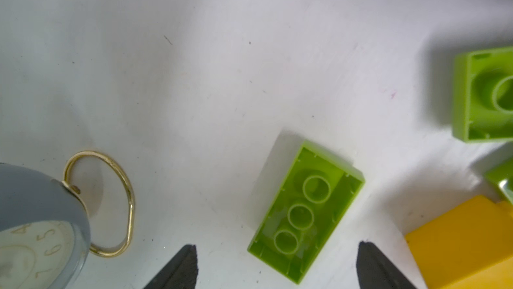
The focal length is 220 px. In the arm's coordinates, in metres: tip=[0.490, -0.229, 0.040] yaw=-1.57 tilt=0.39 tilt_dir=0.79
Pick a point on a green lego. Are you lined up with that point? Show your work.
Green lego: at (321, 185)
Where the gripper would land: (286, 231)
Error right in the image ≈ 0.016 m
Error up in the image ≈ 0.024 m
Image right, in the arm's axes = (cos(yaw), sin(yaw)) = (cos(-1.57), sin(-1.57)) = (0.001, -1.000)
Image up, in the arm's axes = (-sin(yaw), cos(yaw)) = (1.000, 0.001)
Move = error right × image right + error up × image up = 0.016 × (0.001, -1.000) + 0.024 × (1.000, 0.001) = (0.024, -0.016) m
Goal = tip + move = (0.490, -0.229) + (0.024, -0.016) = (0.514, -0.245) m
Length of the move = √(0.024² + (-0.016)²) = 0.029 m
Lined up (within 0.02 m)? 0.029 ≥ 0.02, so no
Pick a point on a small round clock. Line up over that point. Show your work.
Small round clock: at (30, 227)
Where the gripper would land: (286, 231)
Error right in the image ≈ -0.116 m
Error up in the image ≈ 0.006 m
Image right, in the arm's axes = (cos(yaw), sin(yaw)) = (cos(-1.57), sin(-1.57)) = (0.001, -1.000)
Image up, in the arm's axes = (-sin(yaw), cos(yaw)) = (1.000, 0.001)
Move = error right × image right + error up × image up = -0.116 × (0.001, -1.000) + 0.006 × (1.000, 0.001) = (0.006, 0.116) m
Goal = tip + move = (0.490, -0.229) + (0.006, 0.116) = (0.496, -0.113) m
Length of the move = √(0.006² + 0.116²) = 0.116 m
Lined up before the move (within 0.02 m)? 0.116 ≥ 0.02, so no
